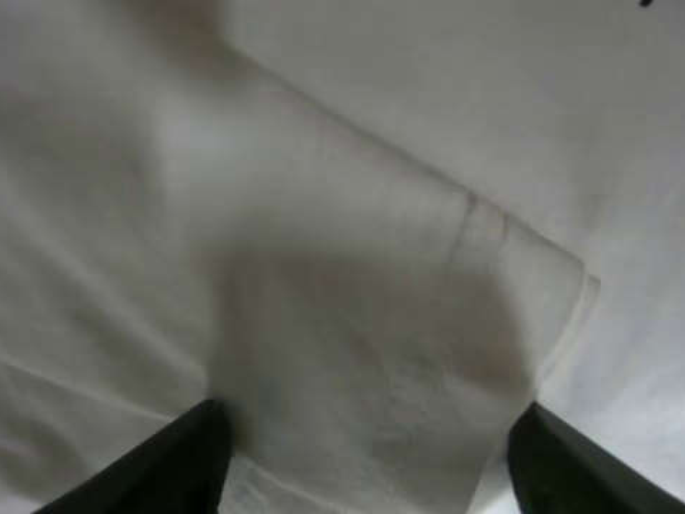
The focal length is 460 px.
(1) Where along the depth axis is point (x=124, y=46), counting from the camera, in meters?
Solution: 0.091m.
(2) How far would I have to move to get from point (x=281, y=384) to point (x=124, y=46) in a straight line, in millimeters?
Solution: 74mm.
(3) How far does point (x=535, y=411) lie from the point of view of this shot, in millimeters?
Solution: 85mm.
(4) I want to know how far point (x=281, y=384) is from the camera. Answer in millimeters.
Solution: 100mm.
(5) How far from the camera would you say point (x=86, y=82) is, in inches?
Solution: 3.7in.
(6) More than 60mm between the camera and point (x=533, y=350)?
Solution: Yes.
